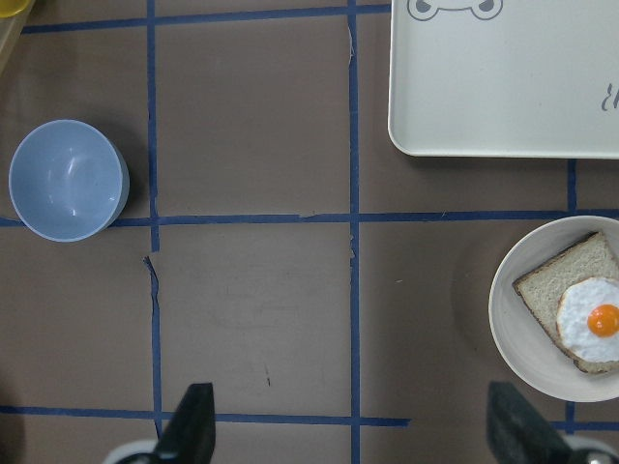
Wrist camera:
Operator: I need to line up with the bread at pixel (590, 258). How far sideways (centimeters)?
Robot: Right by 28.3 centimeters.
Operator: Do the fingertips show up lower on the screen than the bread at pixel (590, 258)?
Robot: Yes.
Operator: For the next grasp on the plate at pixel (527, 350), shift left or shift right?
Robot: Right.
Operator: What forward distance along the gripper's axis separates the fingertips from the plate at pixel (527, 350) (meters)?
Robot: 0.333 meters.
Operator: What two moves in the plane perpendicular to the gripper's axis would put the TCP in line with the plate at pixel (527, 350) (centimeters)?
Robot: Right by 22.6 centimeters, down by 11.1 centimeters.
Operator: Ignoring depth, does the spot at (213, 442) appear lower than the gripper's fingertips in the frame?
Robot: Yes.
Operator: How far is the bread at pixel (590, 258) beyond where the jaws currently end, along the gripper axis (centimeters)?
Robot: 32.3 centimeters.
